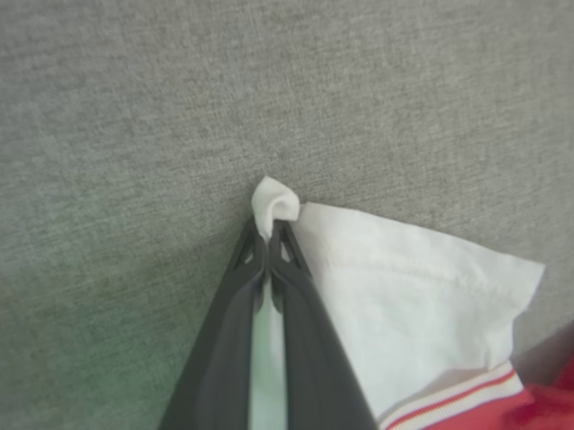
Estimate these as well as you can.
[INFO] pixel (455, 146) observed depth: 0.102 m
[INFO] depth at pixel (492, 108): 0.103 m
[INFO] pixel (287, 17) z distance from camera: 0.077 m
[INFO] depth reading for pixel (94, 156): 0.070 m
